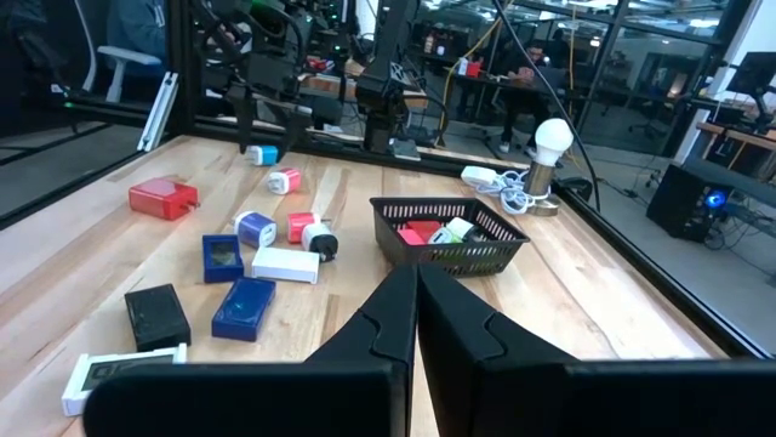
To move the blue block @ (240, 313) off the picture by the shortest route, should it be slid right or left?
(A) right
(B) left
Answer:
(B)
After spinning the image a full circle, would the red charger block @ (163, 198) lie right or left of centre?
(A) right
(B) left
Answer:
(B)
